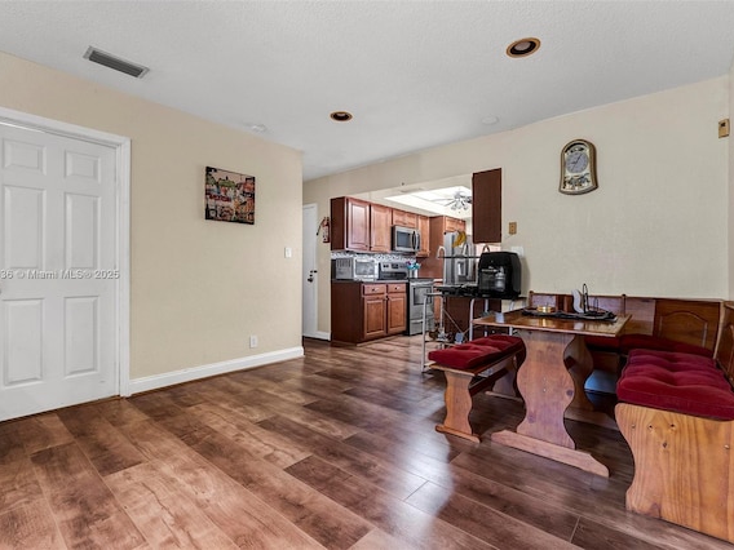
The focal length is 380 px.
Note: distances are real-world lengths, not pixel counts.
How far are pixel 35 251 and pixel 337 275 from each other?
11.1ft

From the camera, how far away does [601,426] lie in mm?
2529

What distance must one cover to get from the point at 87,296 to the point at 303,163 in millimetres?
2795

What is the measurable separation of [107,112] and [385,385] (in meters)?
3.17

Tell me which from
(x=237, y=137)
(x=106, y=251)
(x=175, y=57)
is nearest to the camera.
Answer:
(x=175, y=57)

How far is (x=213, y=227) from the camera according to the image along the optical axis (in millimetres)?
3654

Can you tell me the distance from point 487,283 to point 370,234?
233 cm

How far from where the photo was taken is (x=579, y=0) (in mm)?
1993

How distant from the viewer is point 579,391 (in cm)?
268

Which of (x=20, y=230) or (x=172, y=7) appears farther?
(x=20, y=230)

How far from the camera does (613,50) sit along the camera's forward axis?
2.45 meters

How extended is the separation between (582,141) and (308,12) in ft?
8.51

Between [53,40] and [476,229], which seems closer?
[53,40]

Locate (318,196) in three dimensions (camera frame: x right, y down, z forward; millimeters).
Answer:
(-742, -1195, 5770)

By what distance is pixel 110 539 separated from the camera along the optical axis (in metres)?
1.43

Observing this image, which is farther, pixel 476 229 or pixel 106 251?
pixel 476 229

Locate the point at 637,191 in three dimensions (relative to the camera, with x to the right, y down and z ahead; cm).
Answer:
(225, -69, 314)

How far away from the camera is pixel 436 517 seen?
5.12 feet

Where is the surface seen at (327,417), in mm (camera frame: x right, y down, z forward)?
(-274, 991, 2617)

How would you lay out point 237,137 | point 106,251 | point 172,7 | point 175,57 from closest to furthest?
point 172,7
point 175,57
point 106,251
point 237,137

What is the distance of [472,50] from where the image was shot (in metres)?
2.45

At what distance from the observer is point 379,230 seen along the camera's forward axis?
5.80 meters

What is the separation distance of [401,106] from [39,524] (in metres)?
3.44
